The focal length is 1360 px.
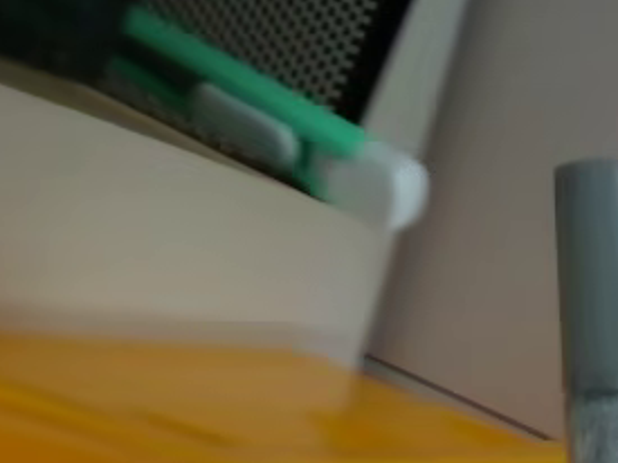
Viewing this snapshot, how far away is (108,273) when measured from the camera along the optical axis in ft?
1.248

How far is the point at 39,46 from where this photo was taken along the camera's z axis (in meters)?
0.227

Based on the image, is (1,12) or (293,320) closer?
(1,12)

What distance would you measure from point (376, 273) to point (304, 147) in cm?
22.7

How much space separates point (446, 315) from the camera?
49.2cm

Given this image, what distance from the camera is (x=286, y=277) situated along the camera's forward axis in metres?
0.442

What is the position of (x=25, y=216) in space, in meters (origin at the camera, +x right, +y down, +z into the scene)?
(-0.073, -0.004, 0.351)

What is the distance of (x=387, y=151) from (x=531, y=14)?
0.774 feet

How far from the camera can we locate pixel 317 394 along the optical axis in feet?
1.247

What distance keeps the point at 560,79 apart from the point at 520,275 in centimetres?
6.9

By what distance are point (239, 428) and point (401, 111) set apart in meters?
0.201

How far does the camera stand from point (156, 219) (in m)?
0.388

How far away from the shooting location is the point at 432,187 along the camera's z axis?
49.7cm

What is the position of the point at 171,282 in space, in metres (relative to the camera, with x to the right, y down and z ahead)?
(-0.040, 0.015, 0.401)

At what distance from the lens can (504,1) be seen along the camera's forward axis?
0.481 metres

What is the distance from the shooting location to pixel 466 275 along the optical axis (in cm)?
48.7

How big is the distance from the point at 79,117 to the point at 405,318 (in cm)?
18.3

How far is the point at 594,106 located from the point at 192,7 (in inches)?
8.54

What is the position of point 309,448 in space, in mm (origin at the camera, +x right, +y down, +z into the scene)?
(0, 46, 296)
